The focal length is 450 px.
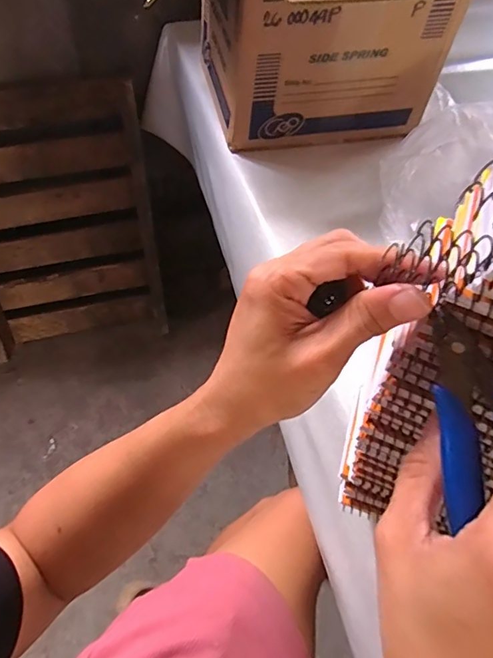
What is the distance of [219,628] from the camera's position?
0.462m

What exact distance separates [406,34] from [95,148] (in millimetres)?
779

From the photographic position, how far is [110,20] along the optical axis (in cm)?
84.6

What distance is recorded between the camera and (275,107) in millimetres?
568

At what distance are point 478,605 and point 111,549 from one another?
210 mm

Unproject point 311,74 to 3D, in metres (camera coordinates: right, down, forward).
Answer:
(0.081, -0.328, 0.541)

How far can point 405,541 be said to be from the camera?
196mm

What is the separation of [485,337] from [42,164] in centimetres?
109.8

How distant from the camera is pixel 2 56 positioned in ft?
2.995

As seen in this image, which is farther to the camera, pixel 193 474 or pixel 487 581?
pixel 193 474

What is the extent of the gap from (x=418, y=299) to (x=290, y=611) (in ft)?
1.410

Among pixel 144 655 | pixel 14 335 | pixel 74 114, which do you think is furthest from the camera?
pixel 14 335

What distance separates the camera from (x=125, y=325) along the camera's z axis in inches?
53.40

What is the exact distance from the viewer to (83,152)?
1.036 m

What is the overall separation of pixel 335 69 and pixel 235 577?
591 mm

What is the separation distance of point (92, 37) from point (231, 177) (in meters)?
0.578

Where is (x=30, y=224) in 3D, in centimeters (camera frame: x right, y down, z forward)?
(-57.4, -28.5, 108.8)

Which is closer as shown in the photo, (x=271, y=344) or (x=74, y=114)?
(x=271, y=344)

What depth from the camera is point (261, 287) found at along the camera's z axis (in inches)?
8.36

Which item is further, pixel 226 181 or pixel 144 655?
pixel 226 181

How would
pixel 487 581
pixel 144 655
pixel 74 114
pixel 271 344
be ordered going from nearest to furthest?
pixel 487 581 < pixel 271 344 < pixel 144 655 < pixel 74 114

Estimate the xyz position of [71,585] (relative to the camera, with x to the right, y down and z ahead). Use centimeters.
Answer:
(-11.7, 16.3, 30.9)

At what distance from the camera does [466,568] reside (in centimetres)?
16.9
